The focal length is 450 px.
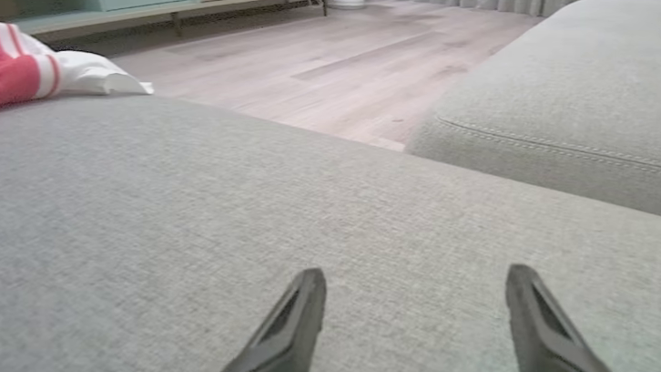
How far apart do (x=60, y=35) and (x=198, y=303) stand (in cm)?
257.0

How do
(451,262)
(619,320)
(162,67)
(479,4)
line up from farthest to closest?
(479,4) > (162,67) > (451,262) > (619,320)

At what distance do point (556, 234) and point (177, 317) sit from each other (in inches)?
5.71

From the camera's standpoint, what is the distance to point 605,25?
2.188 ft

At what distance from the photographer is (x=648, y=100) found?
1.260ft

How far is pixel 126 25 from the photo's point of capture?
252.3cm

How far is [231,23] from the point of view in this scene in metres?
2.84

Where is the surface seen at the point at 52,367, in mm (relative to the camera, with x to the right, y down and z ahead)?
(-71, 47, 122)

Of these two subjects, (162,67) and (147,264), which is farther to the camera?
(162,67)

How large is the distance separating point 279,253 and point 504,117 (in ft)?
1.04

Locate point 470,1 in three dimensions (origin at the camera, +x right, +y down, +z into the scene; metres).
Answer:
(1.062, -1.397, 3.463)

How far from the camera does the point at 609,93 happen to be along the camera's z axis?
40.2 cm

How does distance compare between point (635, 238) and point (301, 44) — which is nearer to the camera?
point (635, 238)

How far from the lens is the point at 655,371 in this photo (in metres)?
0.11

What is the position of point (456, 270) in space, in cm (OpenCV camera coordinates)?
(4.4, 2.9, 15.2)

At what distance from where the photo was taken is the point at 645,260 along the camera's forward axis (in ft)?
0.52

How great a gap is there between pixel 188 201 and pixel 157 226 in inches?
0.89

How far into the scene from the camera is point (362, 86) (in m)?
1.72

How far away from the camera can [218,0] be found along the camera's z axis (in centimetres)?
241.7

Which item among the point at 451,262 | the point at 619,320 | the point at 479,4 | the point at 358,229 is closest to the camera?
the point at 619,320

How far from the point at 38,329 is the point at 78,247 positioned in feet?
0.14

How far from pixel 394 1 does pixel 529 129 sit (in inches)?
142.30

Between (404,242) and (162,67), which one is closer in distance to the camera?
(404,242)
